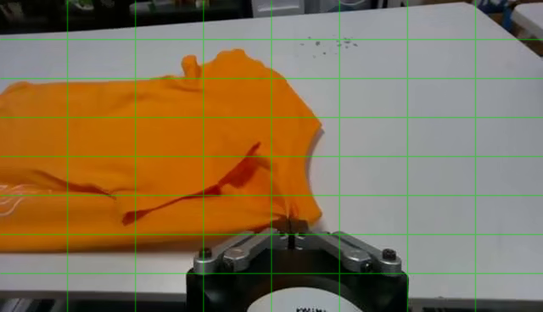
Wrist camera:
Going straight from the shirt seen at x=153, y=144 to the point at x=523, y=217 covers 40.8 cm.
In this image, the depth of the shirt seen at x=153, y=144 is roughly 35.8 cm.
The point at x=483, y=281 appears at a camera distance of 22.2 cm.
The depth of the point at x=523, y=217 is 25.6 cm.
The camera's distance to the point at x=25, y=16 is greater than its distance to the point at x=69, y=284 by 154.8 cm.
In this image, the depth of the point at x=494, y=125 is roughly 33.9 cm.
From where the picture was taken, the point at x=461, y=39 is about 48.8 cm away.
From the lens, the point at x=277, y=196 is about 28.4 cm away.
